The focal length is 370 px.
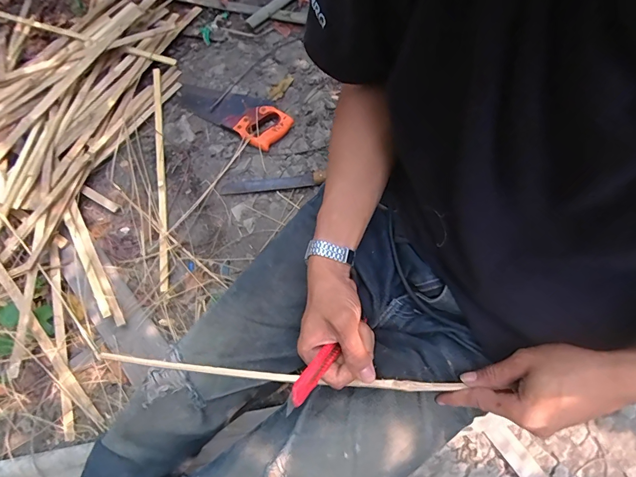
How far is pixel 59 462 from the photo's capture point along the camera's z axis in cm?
65.5

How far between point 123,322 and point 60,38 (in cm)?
83.4

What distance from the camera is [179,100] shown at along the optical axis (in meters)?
0.976

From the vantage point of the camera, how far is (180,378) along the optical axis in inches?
18.85

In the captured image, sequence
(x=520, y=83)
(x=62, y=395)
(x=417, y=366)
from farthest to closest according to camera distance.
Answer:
1. (x=62, y=395)
2. (x=417, y=366)
3. (x=520, y=83)

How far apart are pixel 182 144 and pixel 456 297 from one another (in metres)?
0.777

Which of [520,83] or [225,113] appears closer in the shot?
[520,83]

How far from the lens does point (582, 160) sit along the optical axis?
260 millimetres

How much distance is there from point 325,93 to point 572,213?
78.4 cm

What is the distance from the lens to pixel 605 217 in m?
0.289

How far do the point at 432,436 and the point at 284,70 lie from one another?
924mm

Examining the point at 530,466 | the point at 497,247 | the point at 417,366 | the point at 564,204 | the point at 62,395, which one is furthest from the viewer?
the point at 62,395

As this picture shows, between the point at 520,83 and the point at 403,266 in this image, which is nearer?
the point at 520,83

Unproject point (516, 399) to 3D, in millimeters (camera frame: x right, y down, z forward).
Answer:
(183, 148, 348)

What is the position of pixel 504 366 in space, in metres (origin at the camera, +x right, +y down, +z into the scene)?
(0.183, 0.126, 0.370)

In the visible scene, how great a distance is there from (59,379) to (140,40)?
0.872 metres

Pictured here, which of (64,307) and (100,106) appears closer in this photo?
(64,307)

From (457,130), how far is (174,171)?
29.87 inches

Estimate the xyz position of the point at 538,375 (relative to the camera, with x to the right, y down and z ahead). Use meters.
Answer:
(0.202, 0.126, 0.347)

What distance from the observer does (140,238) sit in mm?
830

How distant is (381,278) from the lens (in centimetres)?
46.1

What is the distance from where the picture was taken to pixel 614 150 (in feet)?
0.785

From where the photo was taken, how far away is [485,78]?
0.842 ft
